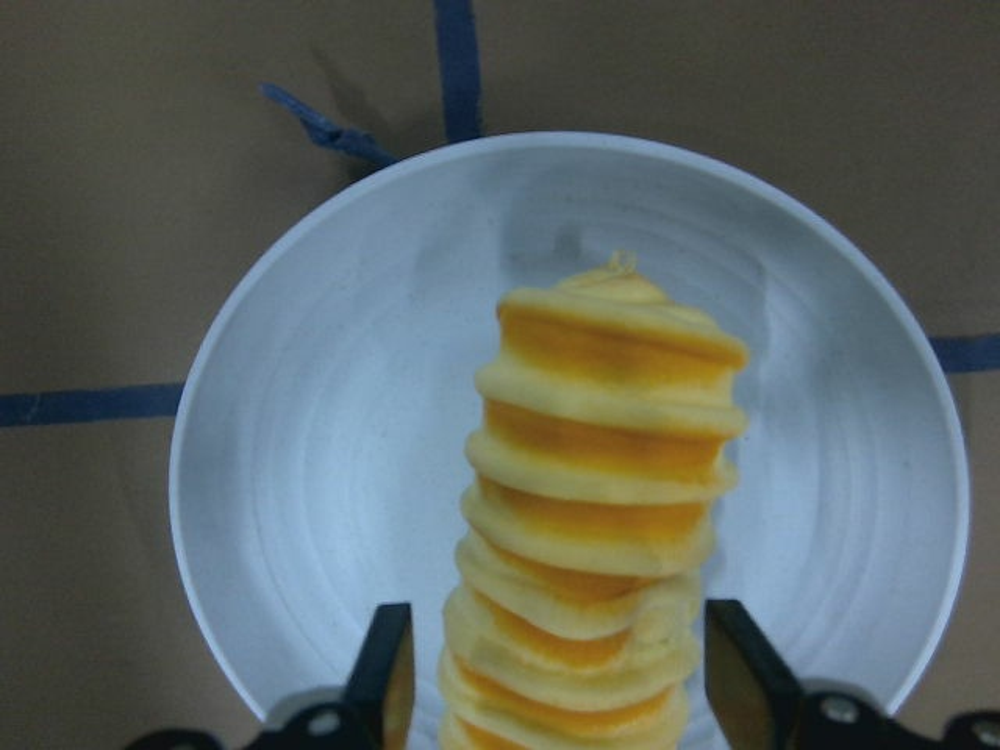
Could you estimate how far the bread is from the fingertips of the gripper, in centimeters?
3.3
